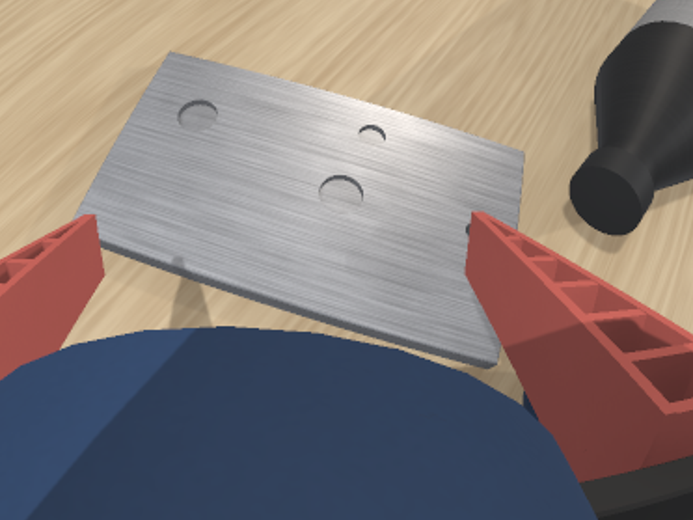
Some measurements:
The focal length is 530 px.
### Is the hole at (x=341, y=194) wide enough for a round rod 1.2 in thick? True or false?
false

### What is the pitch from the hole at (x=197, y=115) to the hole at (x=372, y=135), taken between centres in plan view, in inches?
2.7 in

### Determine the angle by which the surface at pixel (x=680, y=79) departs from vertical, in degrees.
62°

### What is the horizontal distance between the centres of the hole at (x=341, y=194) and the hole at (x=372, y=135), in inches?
1.2 in

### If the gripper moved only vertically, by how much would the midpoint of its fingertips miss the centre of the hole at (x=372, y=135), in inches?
3.0 in

